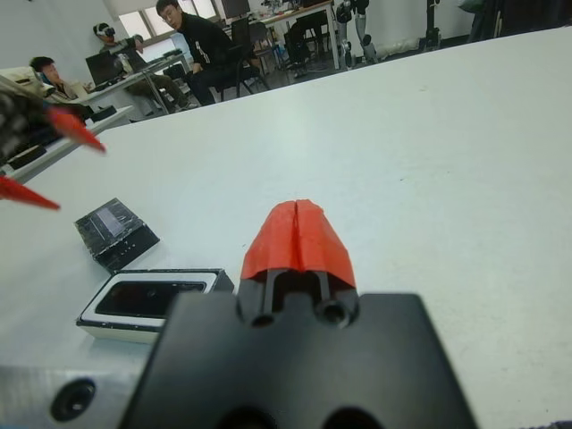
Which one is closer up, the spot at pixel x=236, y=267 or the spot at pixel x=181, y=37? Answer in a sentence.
Depth-wise, of the spot at pixel x=236, y=267 and the spot at pixel x=181, y=37, the nearer is the spot at pixel x=236, y=267.
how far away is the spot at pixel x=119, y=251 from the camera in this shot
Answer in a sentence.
The image puts the spot at pixel x=119, y=251 at a depth of 0.245 m.
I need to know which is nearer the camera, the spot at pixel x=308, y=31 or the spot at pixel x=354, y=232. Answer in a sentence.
The spot at pixel x=308, y=31 and the spot at pixel x=354, y=232 differ in depth, and the closer of them is the spot at pixel x=354, y=232.
